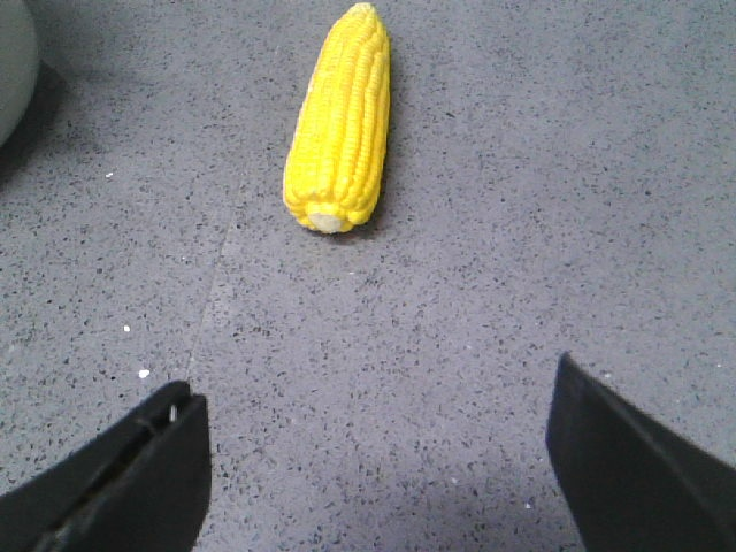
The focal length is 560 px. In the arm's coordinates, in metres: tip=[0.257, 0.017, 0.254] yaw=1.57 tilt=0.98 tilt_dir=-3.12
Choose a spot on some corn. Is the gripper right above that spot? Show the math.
Corn: pixel (334, 169)
Where the gripper would land: (392, 546)
Error right in the picture ≈ -0.022 m
Error up in the picture ≈ 0.163 m
Picture right, in the arm's axes = (cos(yaw), sin(yaw)) = (cos(1.57), sin(1.57)) = (0.001, 1.000)
Picture up, in the arm's axes = (-sin(yaw), cos(yaw)) = (-1.000, 0.001)
Move = error right × picture right + error up × picture up = -0.022 × (0.001, 1.000) + 0.163 × (-1.000, 0.001) = (-0.163, -0.022) m
Goal = tip + move = (0.257, 0.017) + (-0.163, -0.022) = (0.094, -0.005) m
Distance to move = √((-0.163)² + (-0.022)²) = 0.164 m
Lined up (within 0.02 m)? 0.164 ≥ 0.02, so no
